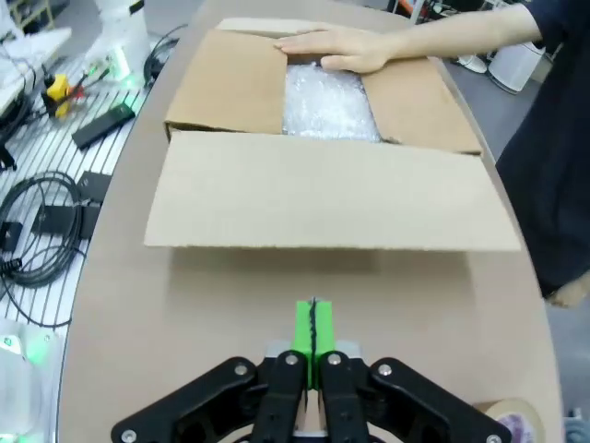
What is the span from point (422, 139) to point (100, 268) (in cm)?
39.4

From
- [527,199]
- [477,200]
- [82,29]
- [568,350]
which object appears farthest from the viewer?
[82,29]

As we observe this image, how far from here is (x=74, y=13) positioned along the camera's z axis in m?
2.329

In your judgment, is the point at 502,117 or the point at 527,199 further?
the point at 502,117

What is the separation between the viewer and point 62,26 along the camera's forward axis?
217.2 cm

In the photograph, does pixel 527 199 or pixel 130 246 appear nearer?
pixel 130 246

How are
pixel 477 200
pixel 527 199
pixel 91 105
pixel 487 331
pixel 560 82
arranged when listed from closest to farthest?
pixel 477 200, pixel 487 331, pixel 560 82, pixel 527 199, pixel 91 105

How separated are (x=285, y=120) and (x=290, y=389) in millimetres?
312

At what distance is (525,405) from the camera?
0.245 m

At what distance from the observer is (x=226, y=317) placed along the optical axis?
31.8cm

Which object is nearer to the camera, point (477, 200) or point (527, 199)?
point (477, 200)

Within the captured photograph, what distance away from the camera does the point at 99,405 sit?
25.0 cm

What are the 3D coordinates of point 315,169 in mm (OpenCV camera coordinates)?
(17, -54, 287)

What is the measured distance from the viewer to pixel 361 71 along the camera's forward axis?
0.425 metres

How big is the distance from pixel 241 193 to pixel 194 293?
12.9 centimetres

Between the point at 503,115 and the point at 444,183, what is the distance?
2594mm

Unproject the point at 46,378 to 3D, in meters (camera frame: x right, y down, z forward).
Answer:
(-0.378, 0.224, 0.358)

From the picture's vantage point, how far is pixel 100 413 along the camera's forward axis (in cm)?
24.7

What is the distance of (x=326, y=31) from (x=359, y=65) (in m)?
0.076

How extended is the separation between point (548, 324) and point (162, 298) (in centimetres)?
49.1

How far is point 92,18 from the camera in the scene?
2224 millimetres

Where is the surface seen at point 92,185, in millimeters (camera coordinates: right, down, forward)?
(-379, -83, 528)

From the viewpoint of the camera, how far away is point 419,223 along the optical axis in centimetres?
26.4
